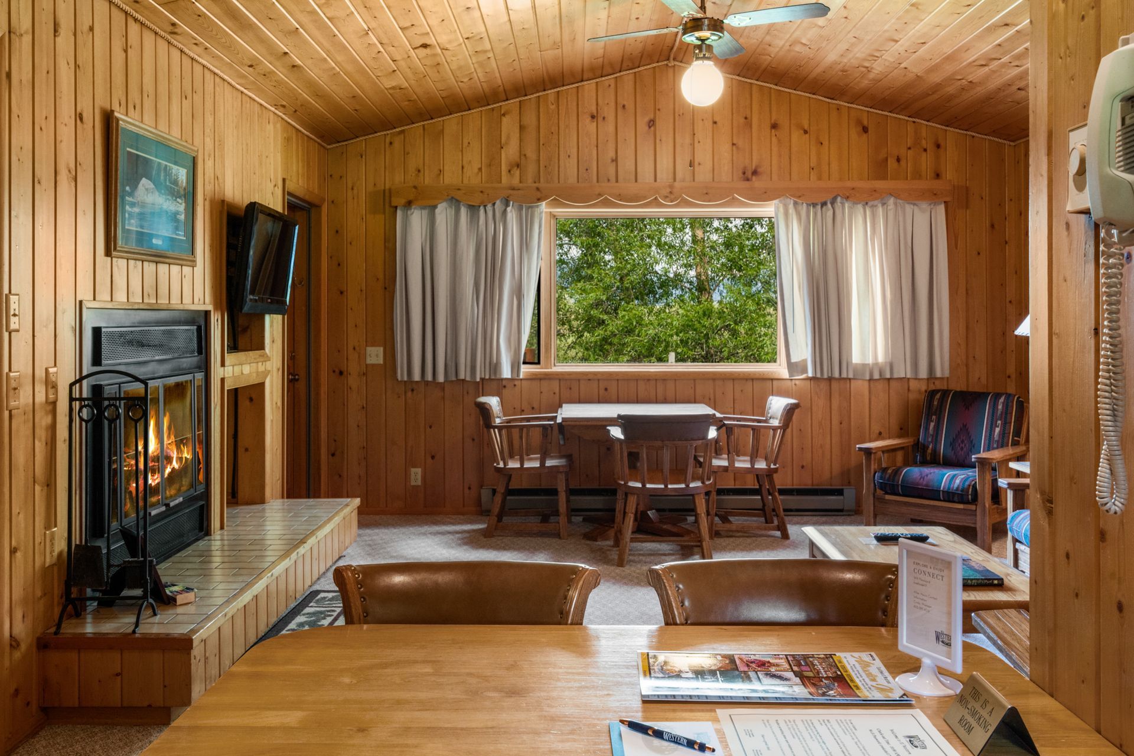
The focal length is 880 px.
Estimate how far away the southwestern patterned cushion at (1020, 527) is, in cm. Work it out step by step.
Edge pixels: (1023, 509), (1023, 543)
Real size ≈ 15.4 cm
Size in pixels = 543 - 509 = 34 px
Depth = focal length * real size / size in pixels = 880 * 15.4 / 34 = 398.6 cm
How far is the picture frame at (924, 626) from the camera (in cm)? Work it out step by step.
Edge pixels: (931, 546), (928, 696)
Real size ≈ 21.7 cm
Size in pixels = sqrt((931 - 928)^2 + (696 - 546)^2) = 150 px
Depth = focal length * real size / size in pixels = 880 * 21.7 / 150 = 127.3 cm
